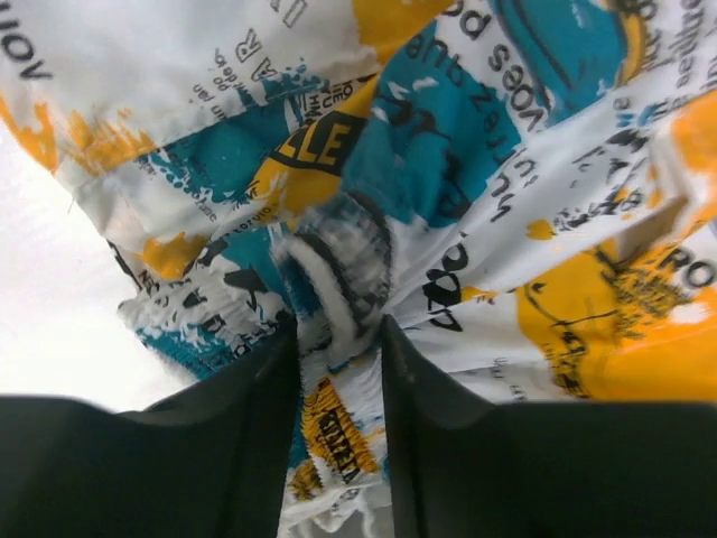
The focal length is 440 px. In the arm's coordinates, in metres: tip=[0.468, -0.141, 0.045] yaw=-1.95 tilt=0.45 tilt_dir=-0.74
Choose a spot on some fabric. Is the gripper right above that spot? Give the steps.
Fabric: at (504, 193)
Spot straight below the gripper: (340, 322)
Gap right in the picture ~ 0.050 m
Gap up in the picture ~ 0.045 m
Picture right, in the arm's axes = (cos(yaw), sin(yaw)) = (cos(-1.95), sin(-1.95)) = (-0.370, -0.929)
Picture up, in the arm's axes = (-sin(yaw), cos(yaw)) = (0.929, -0.370)
Move = gap right * picture right + gap up * picture up = 0.050 * (-0.370, -0.929) + 0.045 * (0.929, -0.370) = (0.023, -0.063) m
Target = tip + move = (0.468, -0.141) + (0.023, -0.063) = (0.491, -0.204) m
Distance to move = sqrt(0.023**2 + (-0.063)**2) = 0.067 m
Lined up (within 0.02 m)? 0.067 >= 0.02, so no
